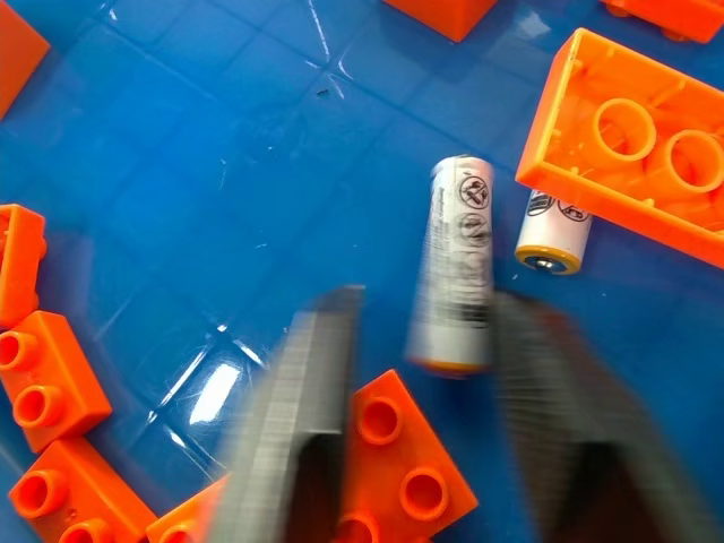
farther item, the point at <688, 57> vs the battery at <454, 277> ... point at <688, 57>
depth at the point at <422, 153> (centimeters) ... 13.3
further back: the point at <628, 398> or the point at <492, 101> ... point at <492, 101>
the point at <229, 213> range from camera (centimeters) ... 13.6
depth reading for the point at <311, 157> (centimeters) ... 13.8
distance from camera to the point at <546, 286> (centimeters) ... 11.6
